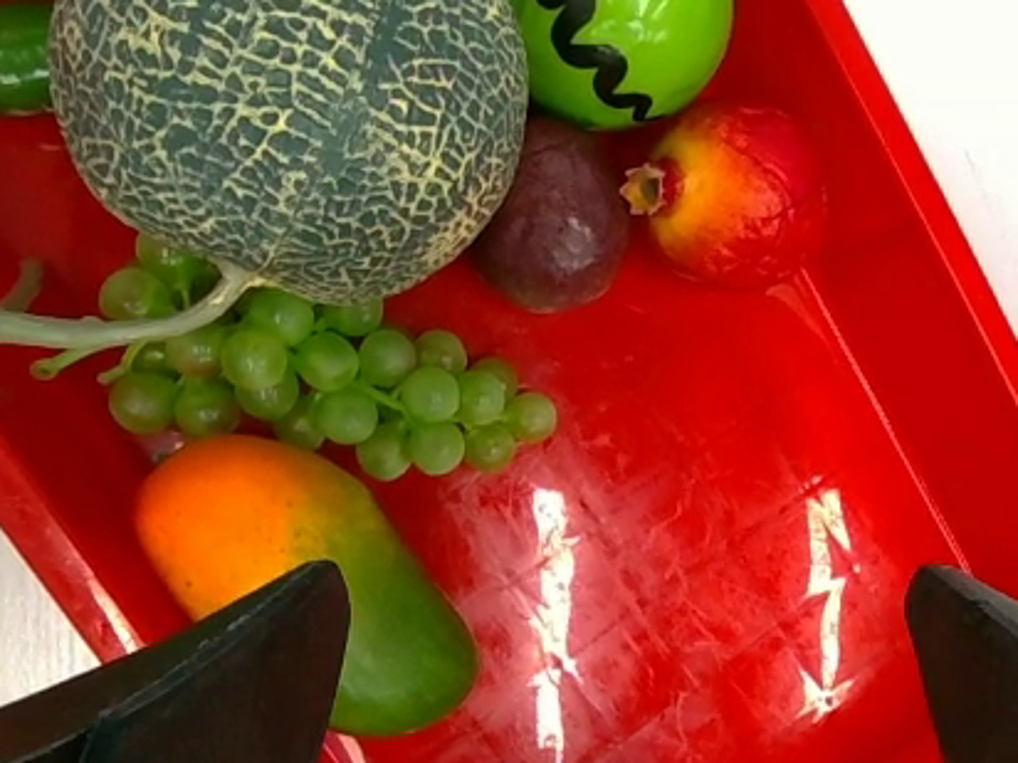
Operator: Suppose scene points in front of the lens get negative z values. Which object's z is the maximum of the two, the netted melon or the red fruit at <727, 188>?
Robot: The netted melon.
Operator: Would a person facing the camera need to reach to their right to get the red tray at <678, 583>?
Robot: No.
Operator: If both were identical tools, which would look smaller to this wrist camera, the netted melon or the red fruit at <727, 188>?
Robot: The red fruit.
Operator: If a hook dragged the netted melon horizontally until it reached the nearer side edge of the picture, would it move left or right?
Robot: Left.
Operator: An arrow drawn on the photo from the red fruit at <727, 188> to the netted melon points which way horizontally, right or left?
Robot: Left.
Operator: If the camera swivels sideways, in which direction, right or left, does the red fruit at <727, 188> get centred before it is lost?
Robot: Right.
